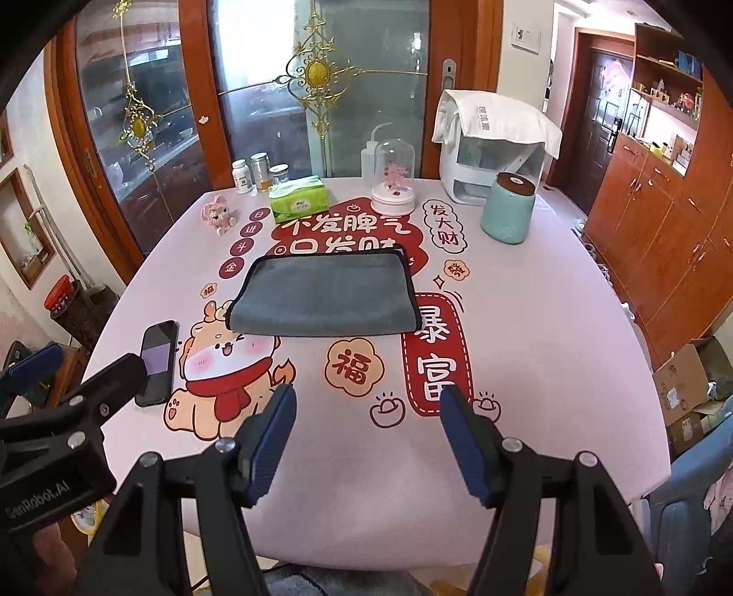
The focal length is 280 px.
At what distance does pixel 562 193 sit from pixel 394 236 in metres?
3.195

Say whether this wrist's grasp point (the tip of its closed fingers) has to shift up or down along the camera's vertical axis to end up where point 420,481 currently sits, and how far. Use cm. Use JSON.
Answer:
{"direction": "down", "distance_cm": 15.7}

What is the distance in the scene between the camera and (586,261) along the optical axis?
536 mm

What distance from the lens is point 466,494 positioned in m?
0.266

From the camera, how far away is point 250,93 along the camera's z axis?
564mm

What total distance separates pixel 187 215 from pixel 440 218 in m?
0.726

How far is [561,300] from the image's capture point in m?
0.454

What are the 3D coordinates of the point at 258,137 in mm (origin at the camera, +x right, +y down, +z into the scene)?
(-334, -545, 685)

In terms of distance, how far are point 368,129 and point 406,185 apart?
0.898ft

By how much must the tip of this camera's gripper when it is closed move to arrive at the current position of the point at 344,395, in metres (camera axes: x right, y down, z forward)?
(-0.031, 0.068, 0.225)

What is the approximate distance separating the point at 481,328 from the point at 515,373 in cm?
9.1

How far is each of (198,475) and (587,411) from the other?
475mm

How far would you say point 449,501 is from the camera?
26.3 cm

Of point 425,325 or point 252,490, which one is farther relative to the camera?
point 425,325

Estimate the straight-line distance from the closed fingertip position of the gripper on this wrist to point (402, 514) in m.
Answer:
0.231

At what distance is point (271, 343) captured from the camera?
405 mm

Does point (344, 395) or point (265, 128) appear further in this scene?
point (265, 128)

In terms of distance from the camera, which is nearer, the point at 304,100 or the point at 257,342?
the point at 257,342

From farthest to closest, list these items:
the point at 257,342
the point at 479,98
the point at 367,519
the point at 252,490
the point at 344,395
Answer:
1. the point at 479,98
2. the point at 257,342
3. the point at 344,395
4. the point at 367,519
5. the point at 252,490

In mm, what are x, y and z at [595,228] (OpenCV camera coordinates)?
(1855, -709, 1633)

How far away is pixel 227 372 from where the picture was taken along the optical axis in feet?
1.224

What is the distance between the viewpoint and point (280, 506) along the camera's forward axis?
26.0cm

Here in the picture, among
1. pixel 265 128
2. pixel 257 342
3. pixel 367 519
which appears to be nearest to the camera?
pixel 367 519

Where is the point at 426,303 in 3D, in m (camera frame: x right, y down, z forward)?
(0.097, -0.020, 0.452)

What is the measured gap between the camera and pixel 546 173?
98.61 inches

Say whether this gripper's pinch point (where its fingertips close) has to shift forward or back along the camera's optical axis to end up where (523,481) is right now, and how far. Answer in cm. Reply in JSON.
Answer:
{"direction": "back", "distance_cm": 6.9}

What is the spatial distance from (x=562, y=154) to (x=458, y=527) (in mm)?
3519
